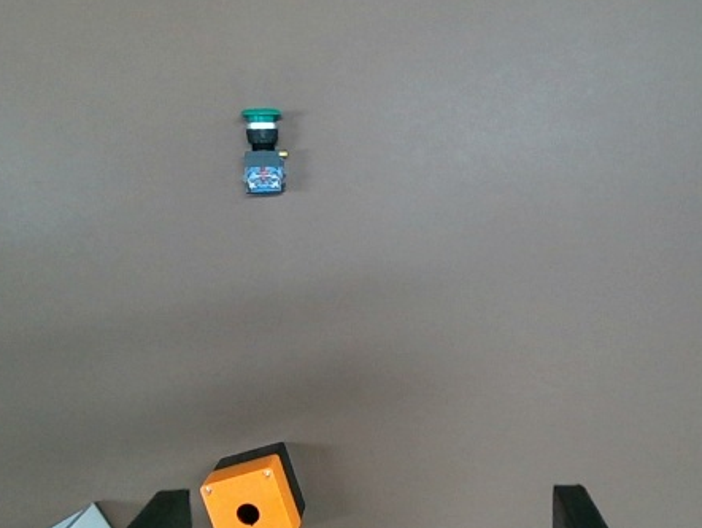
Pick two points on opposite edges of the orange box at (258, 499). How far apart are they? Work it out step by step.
Real span ≈ 8.6 cm
Edges: (210, 516), (297, 487)
Span in pixels = √((297 − 210)² + (516 − 487)²) = 92 px
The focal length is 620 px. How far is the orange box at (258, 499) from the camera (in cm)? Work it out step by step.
Depth = focal length × real span ÷ span in pixels = 620 × 8.6 ÷ 92 = 58.0 cm
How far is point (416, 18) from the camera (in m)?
0.584
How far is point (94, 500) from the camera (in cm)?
64.4
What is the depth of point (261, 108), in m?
0.571
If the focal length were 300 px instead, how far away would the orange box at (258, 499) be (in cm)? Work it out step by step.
Depth = focal length × real span ÷ span in pixels = 300 × 8.6 ÷ 92 = 28.0 cm
